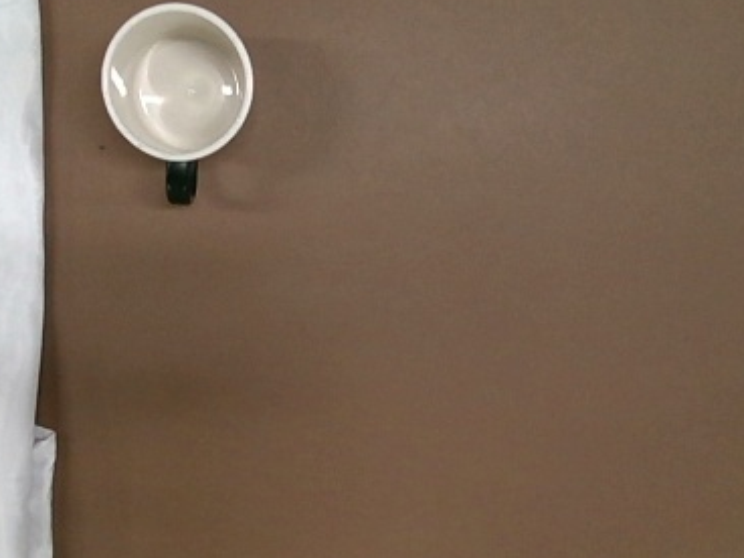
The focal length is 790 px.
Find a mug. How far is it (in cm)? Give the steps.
Location: (178, 69)
Opposite edges: (123, 136), (245, 49)
Size in the image = sqrt((245 - 123)^2 + (136 - 49)^2) = 150 px
Real size ≈ 10.3 cm
Depth = focal length * real size / size in the image = 790 * 10.3 / 150 = 54.2 cm
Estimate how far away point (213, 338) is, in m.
0.603
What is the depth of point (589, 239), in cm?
58.3
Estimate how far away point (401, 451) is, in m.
0.616
